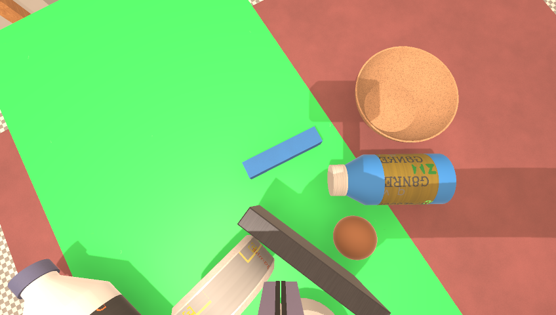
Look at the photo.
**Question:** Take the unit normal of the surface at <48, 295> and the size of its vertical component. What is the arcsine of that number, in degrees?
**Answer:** 43

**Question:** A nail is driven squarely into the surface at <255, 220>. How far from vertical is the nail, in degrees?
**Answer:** 0

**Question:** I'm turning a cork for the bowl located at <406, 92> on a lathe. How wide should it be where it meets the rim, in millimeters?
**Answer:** 95

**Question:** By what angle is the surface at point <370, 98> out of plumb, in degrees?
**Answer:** 90

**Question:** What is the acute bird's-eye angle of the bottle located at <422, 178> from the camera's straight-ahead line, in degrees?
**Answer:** 88

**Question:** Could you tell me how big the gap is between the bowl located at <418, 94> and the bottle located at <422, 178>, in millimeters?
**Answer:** 11

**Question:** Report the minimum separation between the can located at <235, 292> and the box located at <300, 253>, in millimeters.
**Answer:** 7

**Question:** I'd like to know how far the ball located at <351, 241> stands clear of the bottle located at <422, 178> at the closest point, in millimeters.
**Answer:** 12

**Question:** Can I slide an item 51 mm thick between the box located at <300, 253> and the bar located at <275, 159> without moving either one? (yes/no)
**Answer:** No.

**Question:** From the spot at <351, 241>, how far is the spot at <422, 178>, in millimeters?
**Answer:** 82

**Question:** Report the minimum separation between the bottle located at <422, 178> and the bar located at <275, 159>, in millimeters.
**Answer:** 26

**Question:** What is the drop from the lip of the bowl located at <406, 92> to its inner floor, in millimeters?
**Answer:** 36

